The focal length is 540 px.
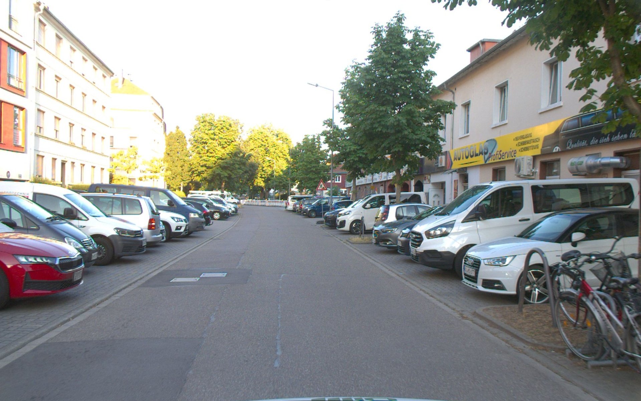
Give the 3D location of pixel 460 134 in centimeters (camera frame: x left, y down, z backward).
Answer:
(-720, -317, -2874)

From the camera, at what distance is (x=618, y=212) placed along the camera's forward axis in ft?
29.0

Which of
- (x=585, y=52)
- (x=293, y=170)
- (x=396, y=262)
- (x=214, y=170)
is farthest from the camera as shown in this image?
(x=293, y=170)

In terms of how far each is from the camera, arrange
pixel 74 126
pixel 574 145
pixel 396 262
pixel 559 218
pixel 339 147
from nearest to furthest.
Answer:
pixel 559 218
pixel 396 262
pixel 574 145
pixel 339 147
pixel 74 126

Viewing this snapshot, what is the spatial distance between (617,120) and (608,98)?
1.05ft

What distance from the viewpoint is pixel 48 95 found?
39.6 m

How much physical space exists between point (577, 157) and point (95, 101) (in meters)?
46.4

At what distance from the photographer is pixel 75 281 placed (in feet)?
26.3

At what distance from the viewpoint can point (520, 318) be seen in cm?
732

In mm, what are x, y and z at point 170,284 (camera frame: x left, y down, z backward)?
(2998, 1611, -10425)

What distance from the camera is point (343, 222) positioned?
2652 centimetres

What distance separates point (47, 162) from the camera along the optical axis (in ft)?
130

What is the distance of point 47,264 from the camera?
7.62 meters

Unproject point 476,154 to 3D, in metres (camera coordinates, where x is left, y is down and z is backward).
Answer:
(-7.21, -1.95, -25.73)

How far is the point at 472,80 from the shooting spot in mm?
27121

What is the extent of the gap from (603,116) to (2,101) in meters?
34.6

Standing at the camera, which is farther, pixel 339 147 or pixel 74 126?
pixel 74 126

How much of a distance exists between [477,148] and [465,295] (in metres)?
17.3

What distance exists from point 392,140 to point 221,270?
9.68m

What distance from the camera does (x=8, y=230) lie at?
8850mm

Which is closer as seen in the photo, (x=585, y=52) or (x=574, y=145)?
(x=585, y=52)

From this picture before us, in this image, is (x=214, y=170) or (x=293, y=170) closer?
(x=214, y=170)

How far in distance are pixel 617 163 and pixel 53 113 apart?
38699mm
